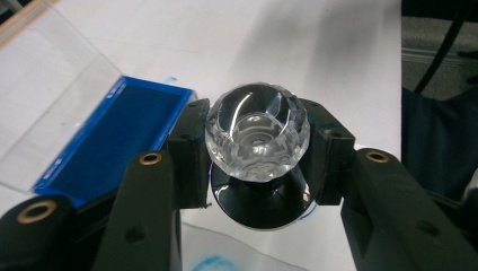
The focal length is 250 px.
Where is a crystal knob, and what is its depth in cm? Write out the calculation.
Pixel: (257, 128)
Opposite edges: (206, 126), (308, 137)
Apparent span = √((308 − 206)² + (137 − 126)²) = 103 px
Real span ≈ 3.7 cm
Distance from the camera = focal length × real span / apparent span = 250 × 3.7 / 103 = 9.0 cm
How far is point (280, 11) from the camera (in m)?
0.31
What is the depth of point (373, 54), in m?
0.26
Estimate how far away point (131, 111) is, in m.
0.23
